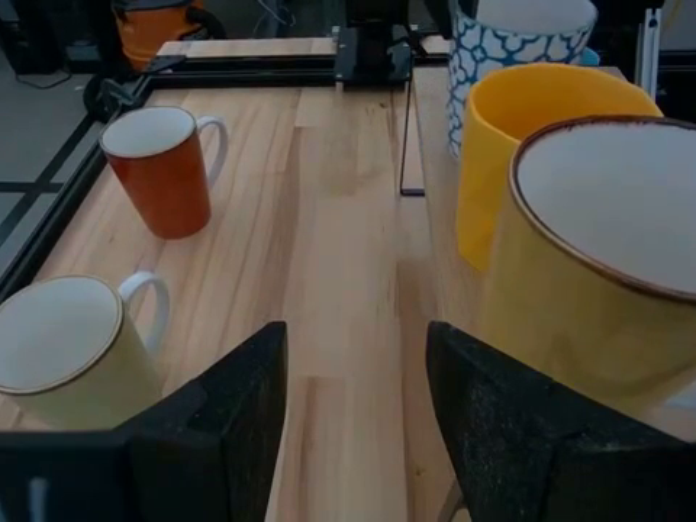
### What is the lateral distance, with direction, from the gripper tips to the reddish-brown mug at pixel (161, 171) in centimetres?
16.9 cm to the left

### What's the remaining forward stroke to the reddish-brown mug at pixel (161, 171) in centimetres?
36.5 cm

